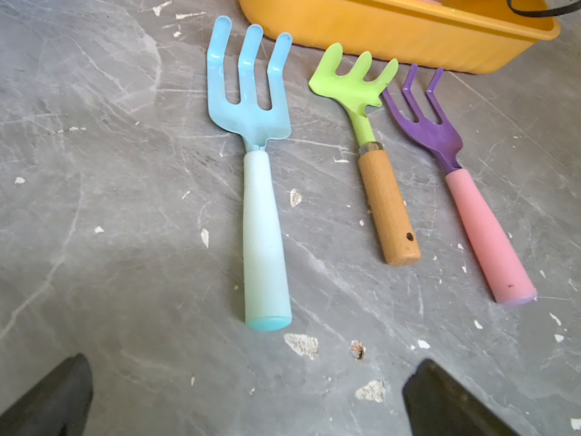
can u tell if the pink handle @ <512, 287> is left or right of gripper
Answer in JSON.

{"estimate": "right"}

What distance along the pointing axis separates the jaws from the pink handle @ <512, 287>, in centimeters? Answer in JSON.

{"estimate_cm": 11.9}

